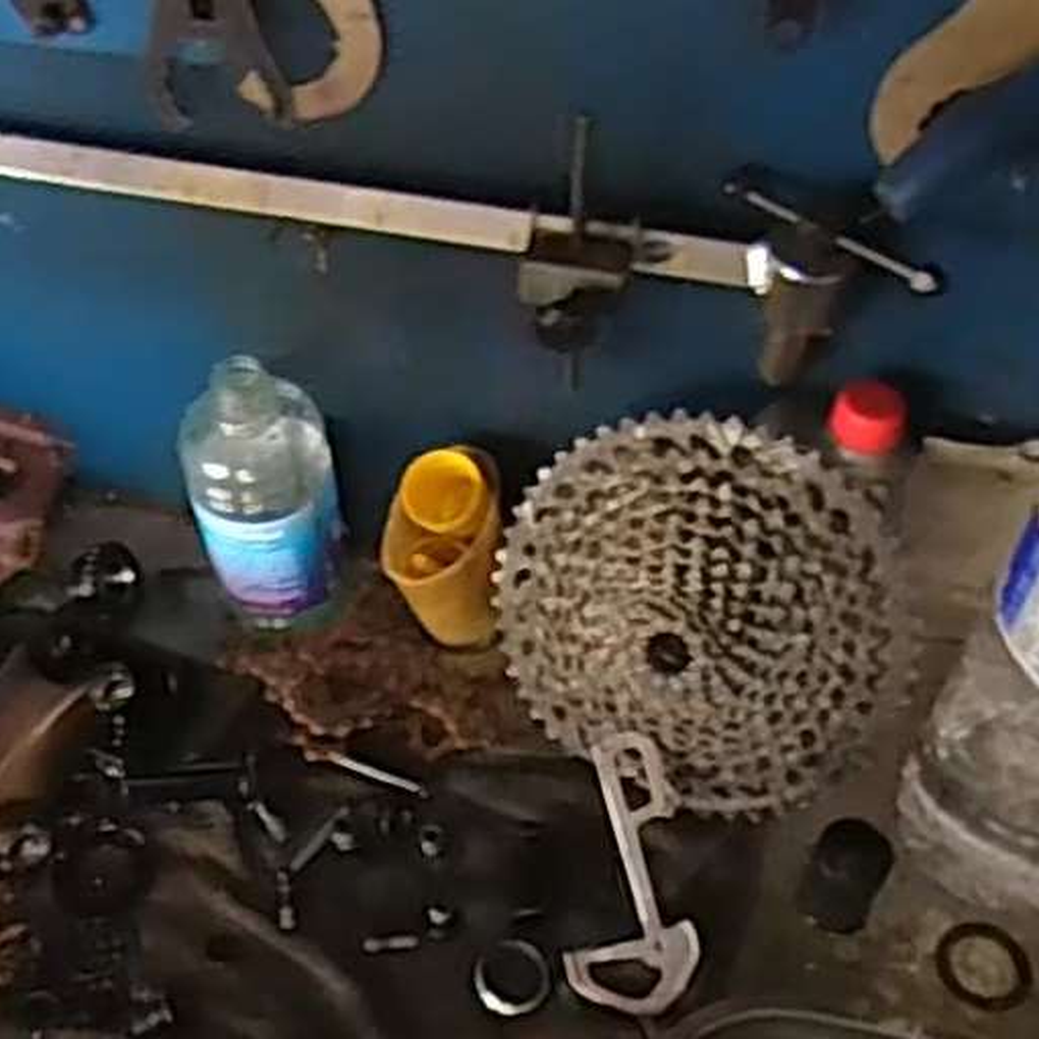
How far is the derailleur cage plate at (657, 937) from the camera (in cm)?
63.0
